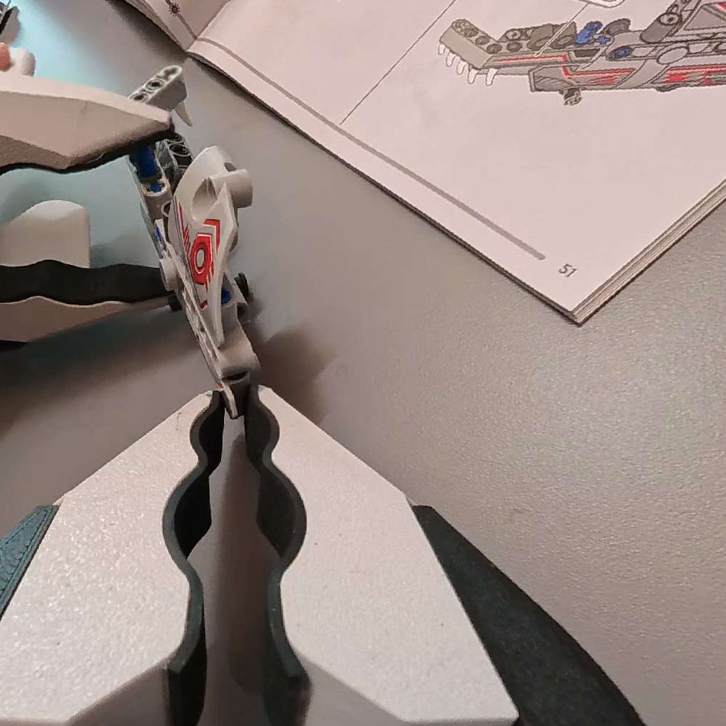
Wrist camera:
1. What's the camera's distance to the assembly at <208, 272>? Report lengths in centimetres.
12.3 cm.
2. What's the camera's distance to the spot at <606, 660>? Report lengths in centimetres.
11.2 cm.
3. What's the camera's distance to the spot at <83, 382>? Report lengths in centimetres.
19.3 cm.
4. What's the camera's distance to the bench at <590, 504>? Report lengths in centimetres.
12.4 cm.
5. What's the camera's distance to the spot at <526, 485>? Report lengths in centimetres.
13.0 cm.
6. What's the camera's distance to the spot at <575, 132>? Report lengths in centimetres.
16.2 cm.
